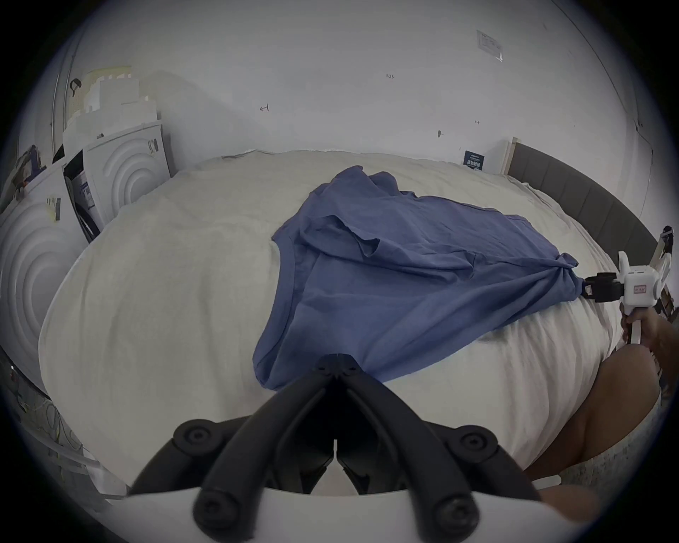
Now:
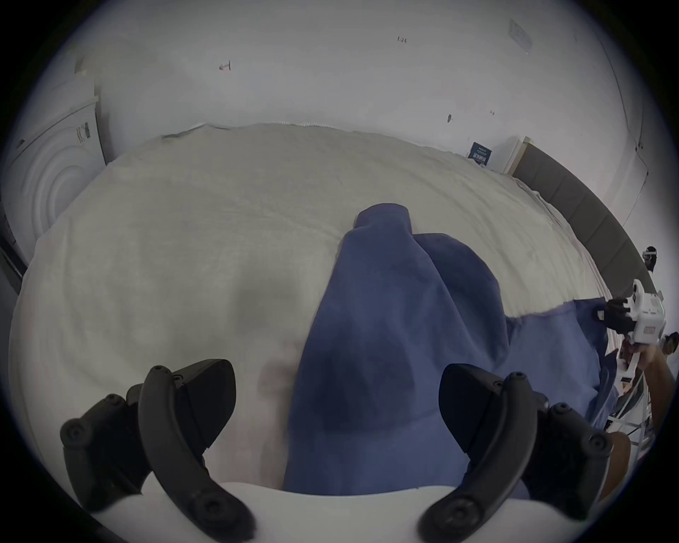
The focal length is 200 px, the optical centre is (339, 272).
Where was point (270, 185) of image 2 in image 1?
[304, 176]
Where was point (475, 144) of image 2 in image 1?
[467, 152]
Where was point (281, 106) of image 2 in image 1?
[308, 138]
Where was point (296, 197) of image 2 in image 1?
[317, 179]
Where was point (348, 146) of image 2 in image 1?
[352, 161]
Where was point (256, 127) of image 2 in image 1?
[292, 152]
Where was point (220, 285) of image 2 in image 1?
[283, 199]
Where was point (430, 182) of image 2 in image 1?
[403, 174]
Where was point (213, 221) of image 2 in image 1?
[278, 186]
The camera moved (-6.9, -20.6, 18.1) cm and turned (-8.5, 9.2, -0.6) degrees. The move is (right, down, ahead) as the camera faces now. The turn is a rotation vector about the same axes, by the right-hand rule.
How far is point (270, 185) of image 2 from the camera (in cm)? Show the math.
In image 1: (304, 176)
Lens distortion: too large to triangulate
Depth by eye ~ 24.2 cm
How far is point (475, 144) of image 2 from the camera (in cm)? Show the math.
In image 1: (467, 152)
Lens distortion: too large to triangulate
Depth by eye ~ 78.2 cm
